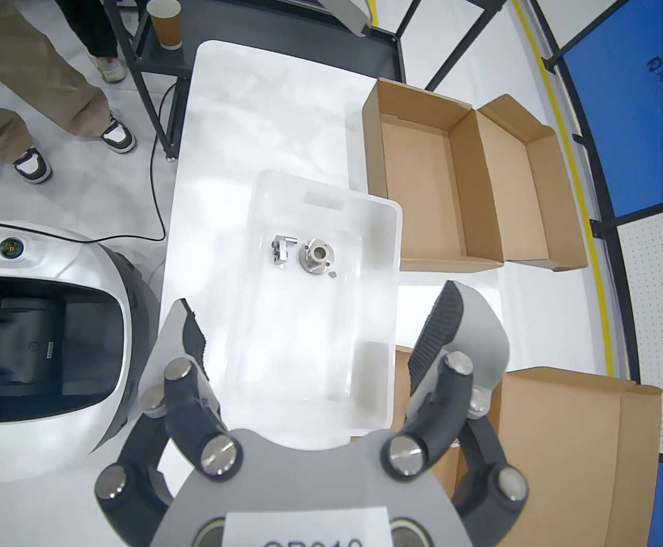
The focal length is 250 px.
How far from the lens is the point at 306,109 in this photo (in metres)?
0.439

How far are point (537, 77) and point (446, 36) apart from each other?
846mm

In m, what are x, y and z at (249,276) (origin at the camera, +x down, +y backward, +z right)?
(0.012, -0.364, -0.108)

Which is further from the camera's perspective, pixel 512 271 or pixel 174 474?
pixel 512 271

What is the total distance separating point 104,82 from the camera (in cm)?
90.4

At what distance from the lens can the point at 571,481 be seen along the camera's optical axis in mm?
320

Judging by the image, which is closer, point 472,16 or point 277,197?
point 277,197

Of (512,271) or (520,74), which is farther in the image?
(520,74)

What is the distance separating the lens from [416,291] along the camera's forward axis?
1.405ft

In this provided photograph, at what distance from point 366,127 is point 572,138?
2174 mm

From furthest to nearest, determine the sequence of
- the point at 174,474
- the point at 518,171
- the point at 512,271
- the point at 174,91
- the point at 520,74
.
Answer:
the point at 520,74 > the point at 512,271 > the point at 174,91 > the point at 518,171 > the point at 174,474

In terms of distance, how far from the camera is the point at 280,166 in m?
0.407

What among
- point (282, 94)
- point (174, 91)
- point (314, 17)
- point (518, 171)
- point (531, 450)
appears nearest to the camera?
point (531, 450)

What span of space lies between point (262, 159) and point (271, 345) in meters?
0.292

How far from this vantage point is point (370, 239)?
1.252 feet

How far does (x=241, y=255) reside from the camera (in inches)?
14.43

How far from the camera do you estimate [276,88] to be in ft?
1.414

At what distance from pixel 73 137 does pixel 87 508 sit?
122.4 cm

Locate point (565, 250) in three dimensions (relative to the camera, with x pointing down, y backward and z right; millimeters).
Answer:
(-38, -475, 498)

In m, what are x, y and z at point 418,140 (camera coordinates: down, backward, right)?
(-0.263, -0.493, 0.194)

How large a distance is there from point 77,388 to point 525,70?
9.838 feet

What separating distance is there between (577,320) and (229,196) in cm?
176.7

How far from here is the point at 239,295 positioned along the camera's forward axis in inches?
14.03
